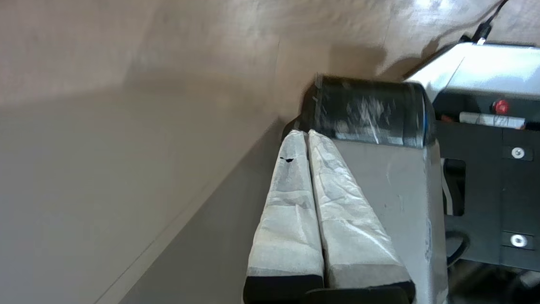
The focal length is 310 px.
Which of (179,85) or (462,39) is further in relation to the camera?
(179,85)

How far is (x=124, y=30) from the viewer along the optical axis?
3.407 feet

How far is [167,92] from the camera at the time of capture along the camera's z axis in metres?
1.073

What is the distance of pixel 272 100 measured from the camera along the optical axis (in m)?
1.011

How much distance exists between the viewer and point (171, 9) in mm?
988

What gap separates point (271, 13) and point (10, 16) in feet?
3.001

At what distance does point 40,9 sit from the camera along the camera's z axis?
107.3 cm

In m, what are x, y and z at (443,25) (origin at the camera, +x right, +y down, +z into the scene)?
(0.480, -0.351, 0.851)

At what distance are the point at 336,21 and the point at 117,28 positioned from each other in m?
0.710

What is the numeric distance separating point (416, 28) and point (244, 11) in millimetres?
501

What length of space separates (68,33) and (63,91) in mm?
206

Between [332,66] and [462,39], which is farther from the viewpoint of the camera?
[332,66]

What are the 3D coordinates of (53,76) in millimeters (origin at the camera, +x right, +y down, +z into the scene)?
(-776, -272, 1142)

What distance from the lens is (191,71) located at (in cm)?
103.6

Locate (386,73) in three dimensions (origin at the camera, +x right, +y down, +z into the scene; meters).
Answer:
(0.345, -0.232, 0.917)

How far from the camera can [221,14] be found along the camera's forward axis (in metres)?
0.962

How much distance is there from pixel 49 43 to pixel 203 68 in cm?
56.9

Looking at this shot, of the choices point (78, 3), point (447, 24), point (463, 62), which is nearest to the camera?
point (463, 62)

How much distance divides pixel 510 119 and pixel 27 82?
1.515 m

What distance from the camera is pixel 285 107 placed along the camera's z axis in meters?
1.011

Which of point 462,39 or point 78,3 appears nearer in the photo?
point 462,39

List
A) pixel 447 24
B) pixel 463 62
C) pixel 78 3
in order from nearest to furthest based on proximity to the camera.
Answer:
1. pixel 463 62
2. pixel 447 24
3. pixel 78 3

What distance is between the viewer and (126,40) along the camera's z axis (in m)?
1.049
